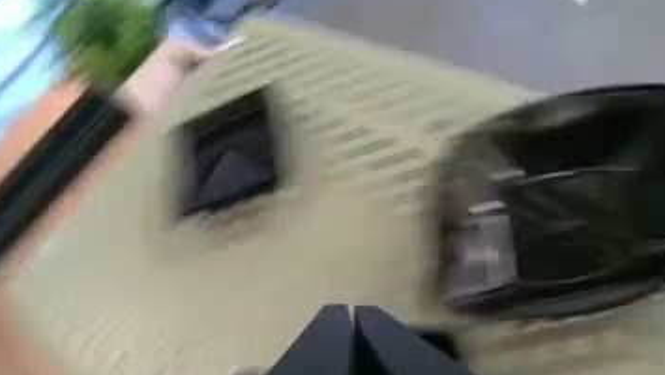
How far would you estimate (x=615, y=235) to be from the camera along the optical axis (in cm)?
19.7

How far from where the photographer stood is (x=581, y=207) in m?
0.206

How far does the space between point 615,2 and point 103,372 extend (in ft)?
5.353

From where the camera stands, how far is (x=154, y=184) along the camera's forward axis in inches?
13.29

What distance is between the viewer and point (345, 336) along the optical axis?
8.8cm

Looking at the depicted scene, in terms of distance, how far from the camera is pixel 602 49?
1511mm

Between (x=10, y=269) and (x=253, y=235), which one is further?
(x=10, y=269)

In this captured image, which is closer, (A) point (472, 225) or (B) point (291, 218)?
(A) point (472, 225)

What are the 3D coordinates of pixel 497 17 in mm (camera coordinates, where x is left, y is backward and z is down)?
(-447, -1717, -460)

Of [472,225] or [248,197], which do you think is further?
[248,197]

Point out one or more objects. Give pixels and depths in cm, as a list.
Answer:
- square plate (229, 158): 30.1 cm
- black bag (570, 205): 20.8 cm

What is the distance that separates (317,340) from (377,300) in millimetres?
160

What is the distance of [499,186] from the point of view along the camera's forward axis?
8.69 inches

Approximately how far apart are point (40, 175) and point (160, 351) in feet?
1.446

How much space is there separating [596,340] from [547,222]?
0.042m

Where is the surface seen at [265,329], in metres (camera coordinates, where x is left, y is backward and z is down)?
(0.029, -0.257, 0.061)

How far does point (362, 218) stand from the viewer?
0.270 metres

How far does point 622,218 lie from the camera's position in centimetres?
19.9
